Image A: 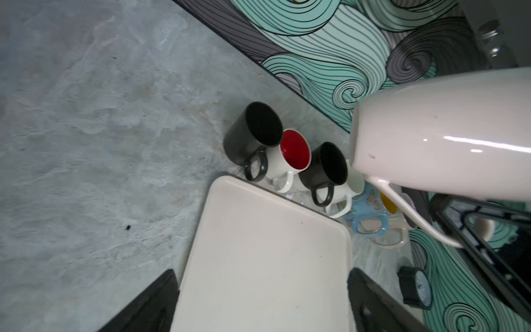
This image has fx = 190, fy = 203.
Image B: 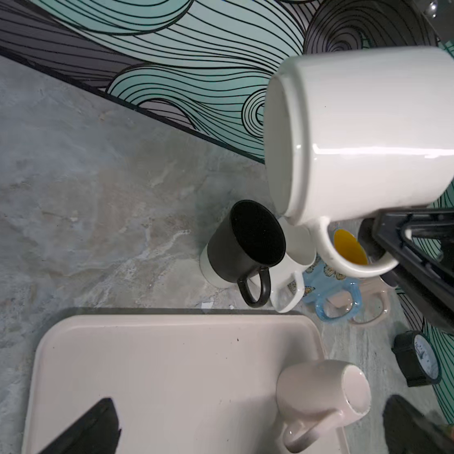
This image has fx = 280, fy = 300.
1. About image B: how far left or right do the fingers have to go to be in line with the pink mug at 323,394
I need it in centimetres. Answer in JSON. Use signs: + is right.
{"right_cm": 9.0}
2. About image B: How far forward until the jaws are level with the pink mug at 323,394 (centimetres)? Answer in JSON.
{"result_cm": 15.6}
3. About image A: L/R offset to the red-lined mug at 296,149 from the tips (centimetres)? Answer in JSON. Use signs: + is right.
{"right_cm": 8.1}
